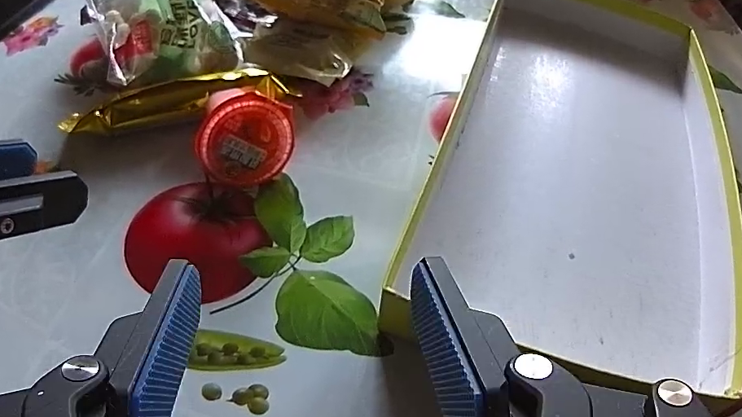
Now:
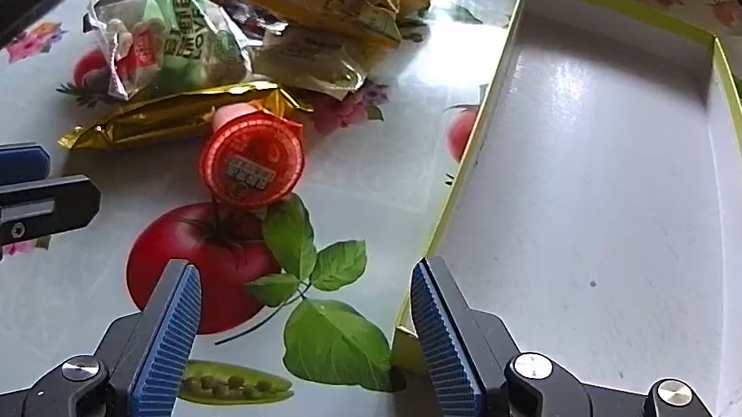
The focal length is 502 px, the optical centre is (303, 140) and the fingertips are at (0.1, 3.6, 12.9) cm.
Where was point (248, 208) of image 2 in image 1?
[241, 187]
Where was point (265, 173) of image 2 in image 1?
[257, 153]
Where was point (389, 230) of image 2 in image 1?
[375, 206]
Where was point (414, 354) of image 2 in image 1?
[402, 322]
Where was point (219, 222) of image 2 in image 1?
[213, 200]
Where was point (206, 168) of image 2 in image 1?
[201, 148]
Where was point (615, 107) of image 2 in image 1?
[593, 95]
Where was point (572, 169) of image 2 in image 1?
[551, 151]
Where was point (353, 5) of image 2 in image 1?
out of view
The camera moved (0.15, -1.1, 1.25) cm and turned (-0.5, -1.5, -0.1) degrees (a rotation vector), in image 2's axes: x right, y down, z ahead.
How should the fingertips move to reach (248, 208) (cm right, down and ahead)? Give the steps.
Same point in image 1: (241, 187)
Lens distortion: small
Without the rotation = (241, 187) rotated by (0.5, 1.5, 0.1) degrees = (254, 182)
Disparity in y = 182 − 208 = -26 px
Pixels from centre = 182 − 140 = 42 px
Depth = (focal length × move down − pixels from centre × move ahead) / disparity = (502 × (-1.1) − 42 × 1.25) / (-26) = (-552.2 − 52.5) / (-26) = -604.7 / (-26) = 23.3 cm
Right of the camera = (x − centre x) × depth / focal length = (248 − 303) × 23.3 / 502 = -2.6 cm
Down from the camera = (y − centre y) × depth / focal length = (208 − 140) × 23.3 / 502 = 3.2 cm
Offset = (right, down, depth) − fingertips = (-2.6, 3.2, 23.3) − (0.1, 3.6, 12.9) = (-2.7, -0.4, 10.4) cm
Between the fingers? no
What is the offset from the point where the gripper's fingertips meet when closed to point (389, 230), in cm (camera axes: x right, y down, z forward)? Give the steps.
Same point in image 1: (375, 206)
Lens distortion: small
Without the rotation = (375, 206) rotated by (0.5, 1.5, 0.1) degrees = (388, 202)
Disparity in y = 202 − 230 = -28 px
Pixels from centre = 202 − 140 = 62 px
Depth = (focal length × move down − pixels from centre × move ahead) / disparity = (502 × (-1.1) − 62 × 1.25) / (-28) = (-552.2 − 77.5) / (-28) = -629.7 / (-28) = 22.5 cm
Right of the camera = (x − centre x) × depth / focal length = (389 − 303) × 22.5 / 502 = 3.9 cm
Down from the camera = (y − centre y) × depth / focal length = (230 − 140) × 22.5 / 502 = 4.0 cm
Offset = (right, down, depth) − fingertips = (3.9, 4.0, 22.5) − (0.1, 3.6, 12.9) = (3.8, 0.4, 9.6) cm
Between the fingers? no
